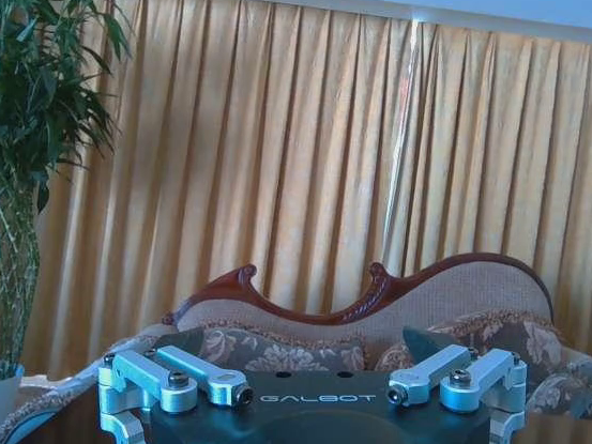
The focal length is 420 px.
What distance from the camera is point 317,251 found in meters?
2.38

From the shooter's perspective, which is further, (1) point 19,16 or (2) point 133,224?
(2) point 133,224

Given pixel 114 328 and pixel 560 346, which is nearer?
pixel 560 346

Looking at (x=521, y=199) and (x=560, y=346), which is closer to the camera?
(x=560, y=346)

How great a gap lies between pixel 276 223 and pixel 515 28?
1718 mm

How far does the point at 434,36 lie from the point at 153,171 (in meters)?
1.78

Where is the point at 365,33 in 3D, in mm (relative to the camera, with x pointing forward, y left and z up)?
(2439, -393, 1069)

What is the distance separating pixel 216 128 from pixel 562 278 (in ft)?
7.12

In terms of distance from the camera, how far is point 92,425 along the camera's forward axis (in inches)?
17.66

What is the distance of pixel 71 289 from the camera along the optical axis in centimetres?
228.6

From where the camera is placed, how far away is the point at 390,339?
5.735ft

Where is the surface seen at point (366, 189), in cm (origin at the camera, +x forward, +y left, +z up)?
(238.0, -39.2, 17.8)

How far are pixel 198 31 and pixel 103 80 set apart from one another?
60.3cm

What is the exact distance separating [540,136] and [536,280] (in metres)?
1.03

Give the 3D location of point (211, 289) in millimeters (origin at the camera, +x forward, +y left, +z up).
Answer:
(1813, 368, -294)

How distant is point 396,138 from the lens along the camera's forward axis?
2414 mm

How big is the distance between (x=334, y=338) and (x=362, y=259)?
0.74 metres

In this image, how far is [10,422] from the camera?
885 mm

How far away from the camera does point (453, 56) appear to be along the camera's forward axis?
8.156ft

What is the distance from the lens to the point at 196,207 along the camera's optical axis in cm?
237.6

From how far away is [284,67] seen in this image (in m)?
2.41
